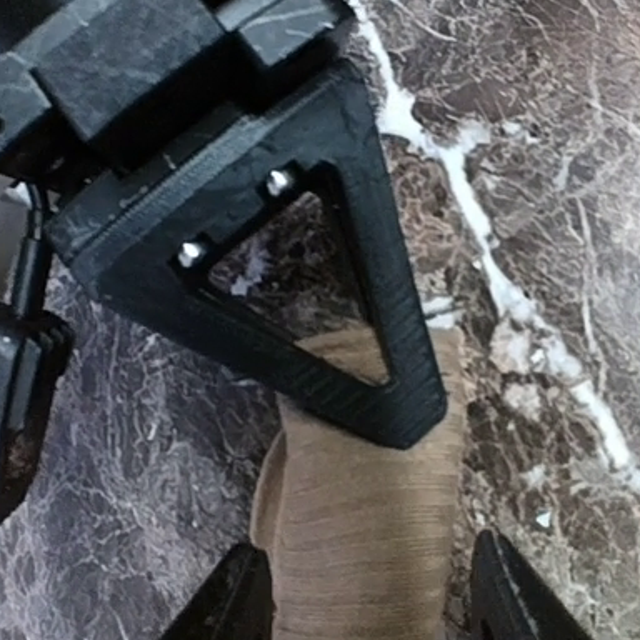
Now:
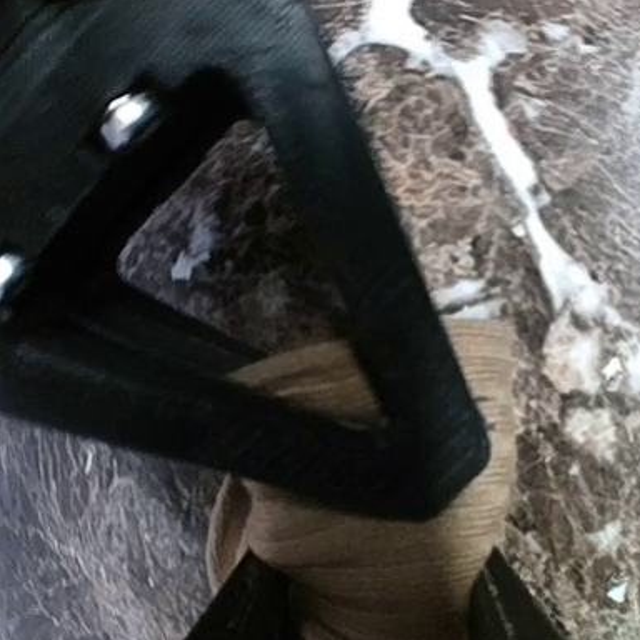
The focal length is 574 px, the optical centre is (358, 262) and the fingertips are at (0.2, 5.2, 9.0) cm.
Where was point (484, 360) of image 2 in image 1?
[445, 353]
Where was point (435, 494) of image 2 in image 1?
[414, 431]
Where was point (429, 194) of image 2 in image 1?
[417, 239]
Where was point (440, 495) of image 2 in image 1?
[416, 432]
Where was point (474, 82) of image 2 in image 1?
[452, 163]
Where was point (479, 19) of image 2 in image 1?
[459, 118]
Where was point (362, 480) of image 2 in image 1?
[370, 411]
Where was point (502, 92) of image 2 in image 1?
[471, 171]
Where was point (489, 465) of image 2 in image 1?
[445, 418]
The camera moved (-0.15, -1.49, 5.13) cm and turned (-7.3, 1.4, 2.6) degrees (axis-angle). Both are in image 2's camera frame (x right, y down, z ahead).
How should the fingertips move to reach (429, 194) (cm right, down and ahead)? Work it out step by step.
Match in image 1: (417, 239)
Lens distortion: small
Corrected for the turn = (417, 239) rotated by (7.3, -1.4, -2.6) degrees = (401, 163)
Parallax in y = 163 − 194 = -31 px
Pixels from centre = 163 − 262 = -99 px
Depth = (focal length × move down − pixels from centre × move ahead) / parallax = (574 × (-1.49) − (-99) × 5.13) / (-31) = (-855.26 − (-507.87)) / (-31) = -347.39 / (-31) = 11.2 cm
Right of the camera = (x − centre x) × depth / focal length = (429 − 358) × 11.2 / 574 = 1.4 cm
Down from the camera = (y − centre y) × depth / focal length = (194 − 262) × 11.2 / 574 = -1.3 cm
Offset = (right, down, depth) − fingertips = (1.4, -1.3, 11.2) − (0.2, 5.2, 9.0) = (1.2, -6.5, 2.2) cm
Between the fingers? no
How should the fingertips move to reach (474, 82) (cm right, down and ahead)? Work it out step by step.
Match in image 1: (452, 163)
Lens distortion: small
Corrected for the turn = (452, 163) rotated by (7.3, -1.4, -2.6) degrees = (434, 82)
Parallax in x = 434 − 474 = -40 px
Pixels from centre = 434 − 358 = 76 px
Depth = (focal length × move right − pixels from centre × move ahead) / parallax = (574 × (-0.15) − 76 × 5.13) / (-40) = (-86.1 − 389.88) / (-40) = -475.98 / (-40) = 11.9 cm
Right of the camera ≈ 2.5 cm
Down from the camera ≈ -3.9 cm
Offset = (right, down, depth) − fingertips = (2.5, -3.9, 11.9) − (0.2, 5.2, 9.0) = (2.3, -9.1, 2.9) cm
Between the fingers? no
